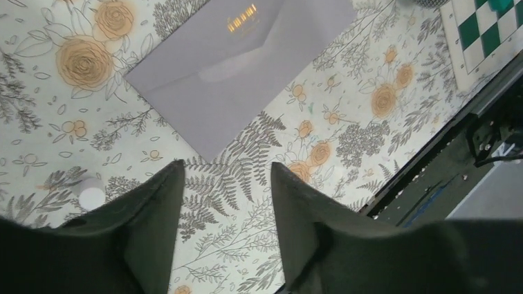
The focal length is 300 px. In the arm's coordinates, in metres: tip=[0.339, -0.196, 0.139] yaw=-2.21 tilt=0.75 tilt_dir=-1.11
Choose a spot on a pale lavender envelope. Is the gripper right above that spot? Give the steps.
Pale lavender envelope: pixel (210, 77)
Going straight down, the gripper lands at: (172, 123)
Gap right in the picture: about 0.034 m
Gap up in the picture: about 0.039 m
Picture right, in the arm's axes = (cos(yaw), sin(yaw)) = (cos(-2.21), sin(-2.21)) = (-0.597, -0.803)
Picture up, in the arm's axes = (-sin(yaw), cos(yaw)) = (0.803, -0.597)
Move = gap right * picture right + gap up * picture up = 0.034 * (-0.597, -0.803) + 0.039 * (0.803, -0.597) = (0.011, -0.051) m
New position = tip + move = (0.339, -0.196) + (0.011, -0.051) = (0.350, -0.247) m
Length of the move = sqrt(0.011^2 + (-0.051)^2) = 0.052 m
Lined up (within 0.02 m)? 0.052 >= 0.02, so no
